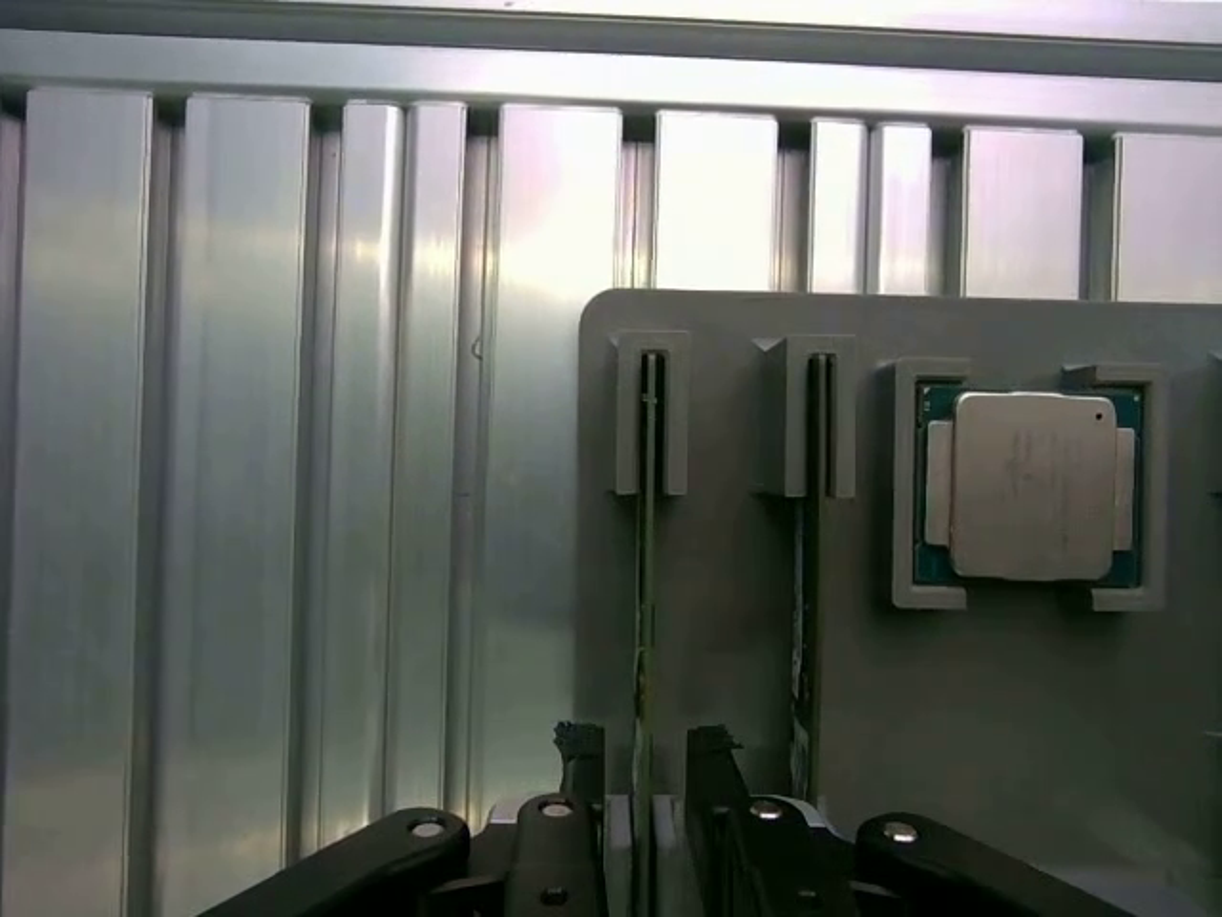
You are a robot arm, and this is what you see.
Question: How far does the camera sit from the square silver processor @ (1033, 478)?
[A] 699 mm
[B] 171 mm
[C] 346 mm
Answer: [B] 171 mm

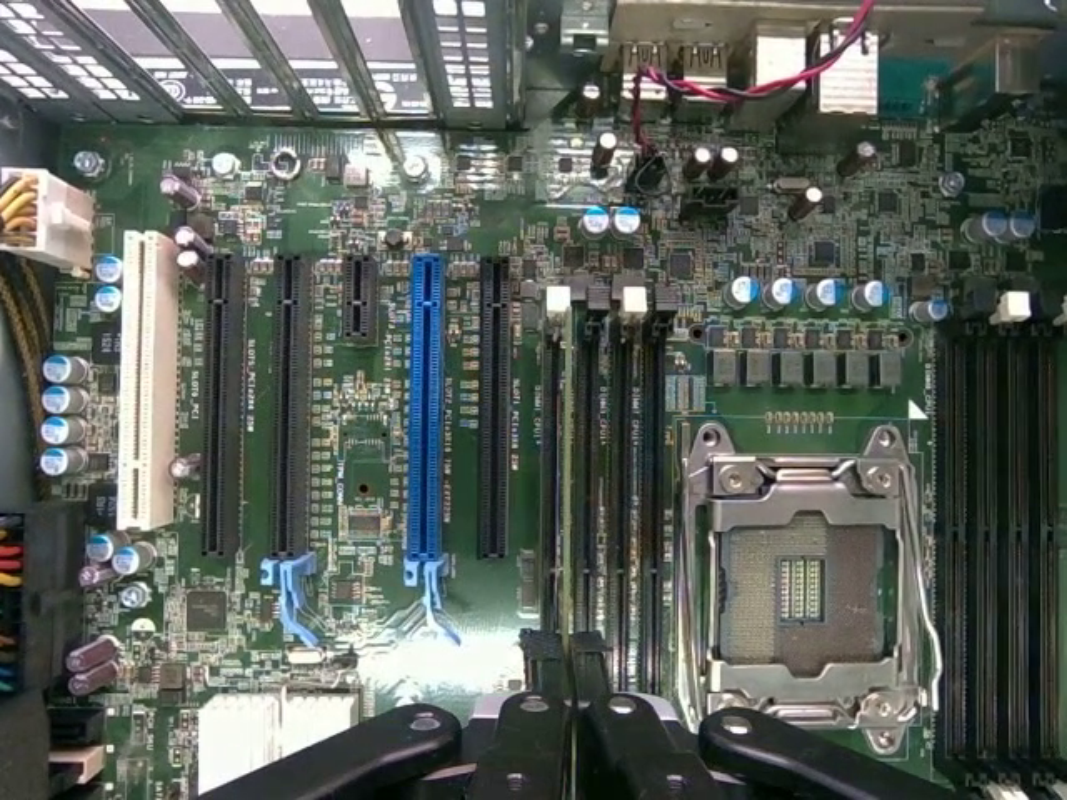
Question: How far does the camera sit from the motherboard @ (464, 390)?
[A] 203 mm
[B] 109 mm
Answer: [A] 203 mm

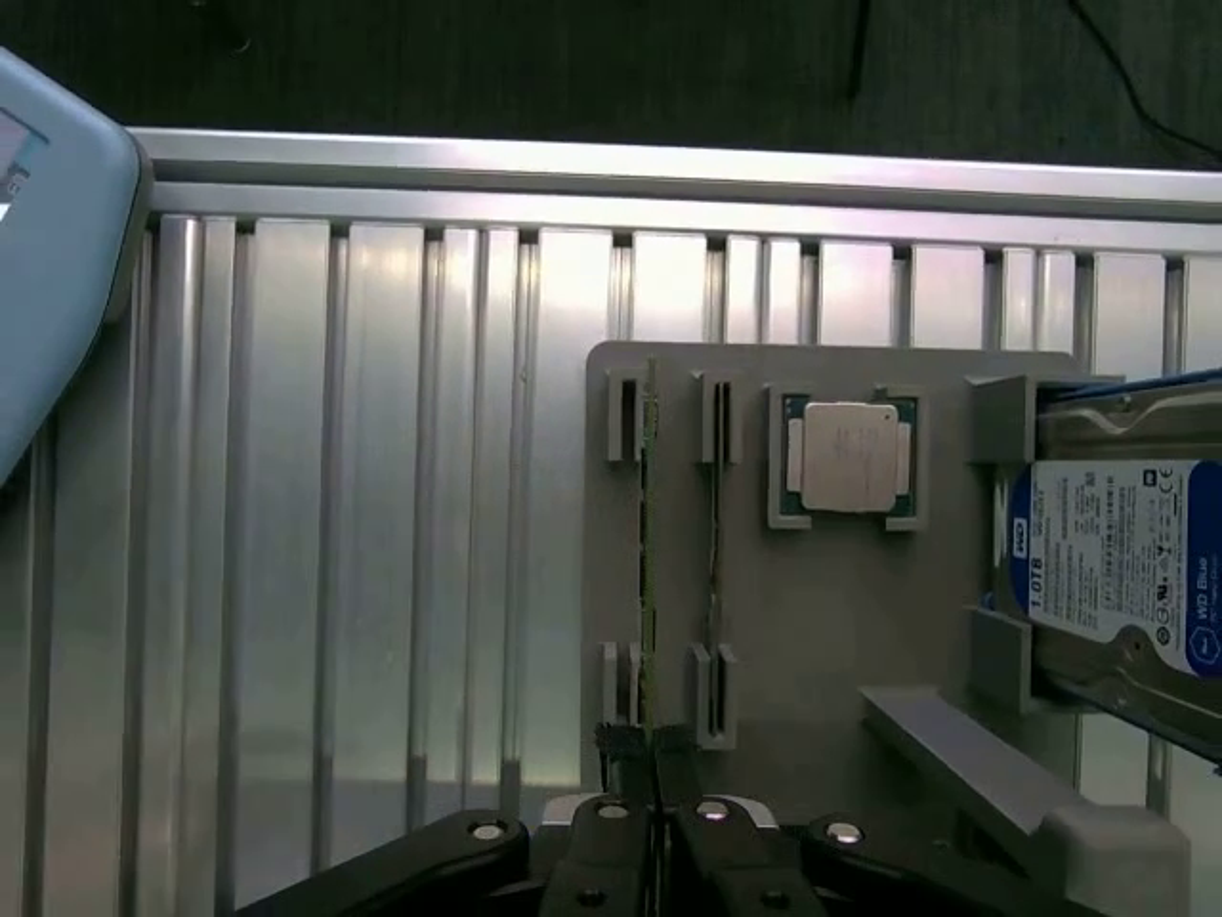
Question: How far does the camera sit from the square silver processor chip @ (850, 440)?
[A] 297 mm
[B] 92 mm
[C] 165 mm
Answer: [A] 297 mm

